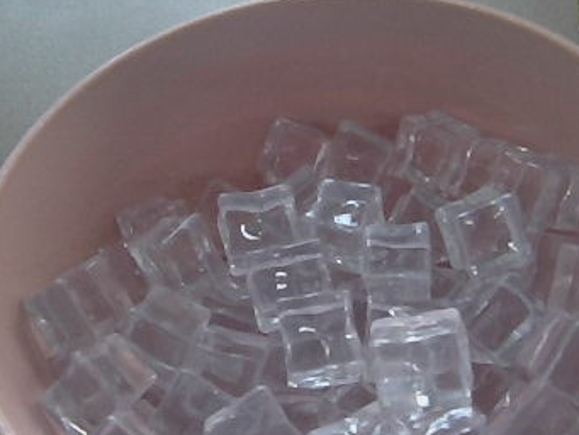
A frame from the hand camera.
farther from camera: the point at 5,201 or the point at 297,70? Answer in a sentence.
It's the point at 297,70.
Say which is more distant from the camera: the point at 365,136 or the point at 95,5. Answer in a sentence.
It's the point at 95,5.
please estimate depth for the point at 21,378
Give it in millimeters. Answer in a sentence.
I'd say 224mm.
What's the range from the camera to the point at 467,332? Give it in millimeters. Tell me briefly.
About 239mm from the camera.
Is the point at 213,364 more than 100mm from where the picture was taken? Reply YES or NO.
YES
